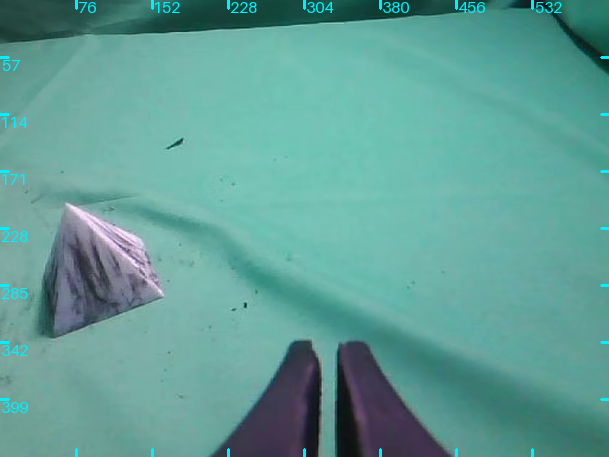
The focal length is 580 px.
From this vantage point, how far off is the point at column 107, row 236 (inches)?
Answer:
~13.2 inches
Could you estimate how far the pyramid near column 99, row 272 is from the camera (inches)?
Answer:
~13.0 inches
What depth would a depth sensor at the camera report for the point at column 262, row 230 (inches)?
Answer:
~14.8 inches
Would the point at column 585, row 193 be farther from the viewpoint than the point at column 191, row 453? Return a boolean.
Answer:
True
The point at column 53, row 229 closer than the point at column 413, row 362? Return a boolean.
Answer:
False
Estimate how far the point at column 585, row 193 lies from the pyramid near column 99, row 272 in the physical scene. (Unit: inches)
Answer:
~11.8 inches
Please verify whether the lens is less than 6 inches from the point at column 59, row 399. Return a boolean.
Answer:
False
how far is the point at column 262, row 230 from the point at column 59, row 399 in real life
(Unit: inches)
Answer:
~5.8 inches
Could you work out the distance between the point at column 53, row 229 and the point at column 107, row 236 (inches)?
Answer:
~3.4 inches
